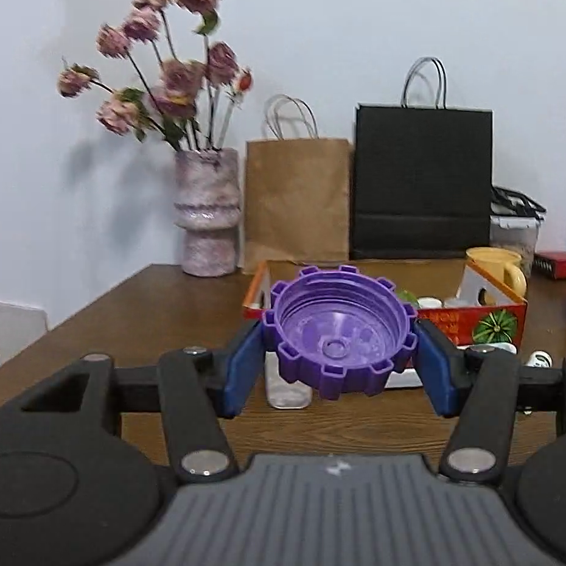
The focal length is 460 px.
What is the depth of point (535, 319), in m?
0.640
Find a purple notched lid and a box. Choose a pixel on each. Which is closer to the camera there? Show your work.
Purple notched lid: at (337, 329), depth: about 15.9 cm
Box: at (493, 316), depth: about 50.1 cm
Compare the depths: 15.9 < 50.1
Closer: purple notched lid
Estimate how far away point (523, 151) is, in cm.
91.8
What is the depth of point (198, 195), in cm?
80.6
